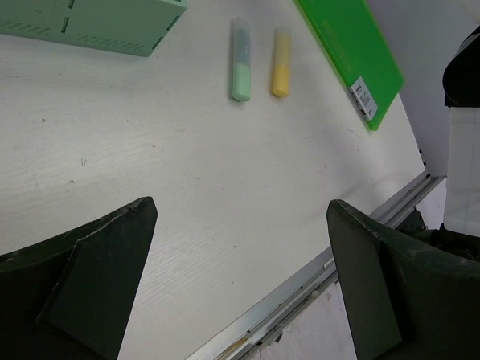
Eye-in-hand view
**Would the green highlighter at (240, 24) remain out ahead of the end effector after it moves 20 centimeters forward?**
yes

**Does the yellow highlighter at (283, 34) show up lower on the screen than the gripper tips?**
No.

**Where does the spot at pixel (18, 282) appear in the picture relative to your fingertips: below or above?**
The spot at pixel (18, 282) appears below the fingertips in the picture.

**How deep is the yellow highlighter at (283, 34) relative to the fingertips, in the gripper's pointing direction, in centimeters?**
Around 36 centimeters to go.

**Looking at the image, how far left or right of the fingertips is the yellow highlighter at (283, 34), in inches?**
2 inches right.

